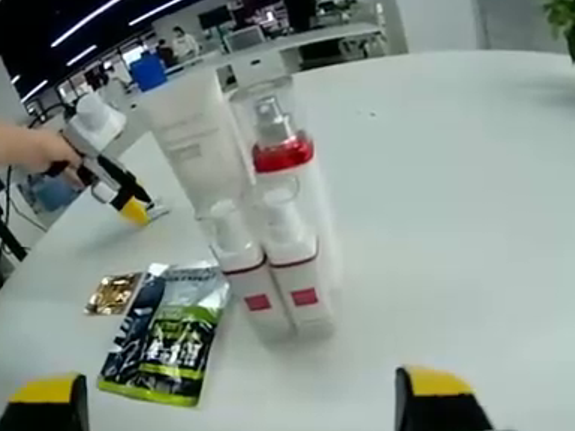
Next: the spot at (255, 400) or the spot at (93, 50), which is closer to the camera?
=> The spot at (255, 400)
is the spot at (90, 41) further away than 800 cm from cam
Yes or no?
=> No
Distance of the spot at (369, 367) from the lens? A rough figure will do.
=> 19 cm
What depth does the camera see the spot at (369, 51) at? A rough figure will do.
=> 269 cm
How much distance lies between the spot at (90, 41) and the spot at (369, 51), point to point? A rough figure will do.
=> 461 cm
